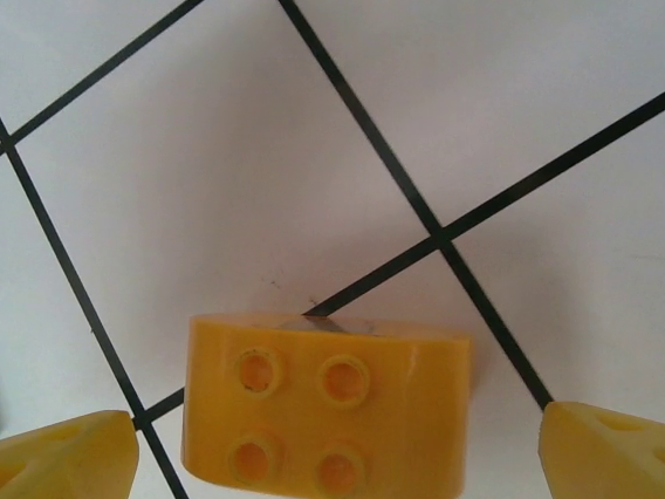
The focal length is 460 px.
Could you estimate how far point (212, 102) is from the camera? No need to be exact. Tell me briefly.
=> Roughly 14 cm.
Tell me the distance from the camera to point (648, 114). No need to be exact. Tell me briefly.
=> About 11 cm from the camera.
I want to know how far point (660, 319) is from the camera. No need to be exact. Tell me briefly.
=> Depth: 11 cm.
